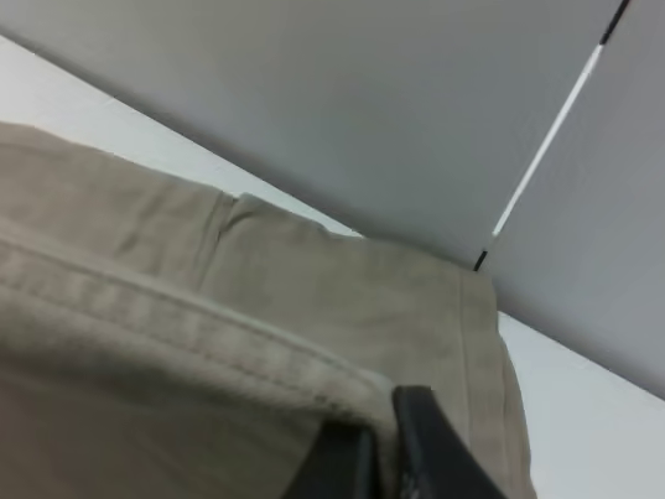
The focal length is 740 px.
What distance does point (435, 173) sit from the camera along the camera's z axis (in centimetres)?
47.0

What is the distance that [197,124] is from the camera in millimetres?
531

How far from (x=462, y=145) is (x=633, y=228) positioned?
0.362 feet

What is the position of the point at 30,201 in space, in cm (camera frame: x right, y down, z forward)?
(-18.3, -2.9, 46.1)

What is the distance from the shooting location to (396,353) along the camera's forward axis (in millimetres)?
442

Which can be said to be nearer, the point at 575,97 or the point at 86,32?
the point at 575,97

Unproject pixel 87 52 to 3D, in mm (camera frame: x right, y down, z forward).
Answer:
(-173, -139, 538)

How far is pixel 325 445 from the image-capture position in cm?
9.7

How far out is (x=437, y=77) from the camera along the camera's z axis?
1.418ft

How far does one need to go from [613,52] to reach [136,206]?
0.973 ft

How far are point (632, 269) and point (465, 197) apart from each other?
0.11m

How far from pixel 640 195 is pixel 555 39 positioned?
102 mm

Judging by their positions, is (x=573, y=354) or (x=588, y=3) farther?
(x=573, y=354)

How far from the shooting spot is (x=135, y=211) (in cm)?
47.9

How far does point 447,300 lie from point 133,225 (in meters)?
0.21

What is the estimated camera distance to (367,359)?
0.43 m

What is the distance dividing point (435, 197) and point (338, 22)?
12.4 cm

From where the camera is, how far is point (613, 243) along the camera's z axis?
1.461ft

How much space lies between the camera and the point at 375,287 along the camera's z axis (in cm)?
48.3

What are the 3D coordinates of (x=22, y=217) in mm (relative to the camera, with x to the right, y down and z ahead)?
(-183, -19, 449)
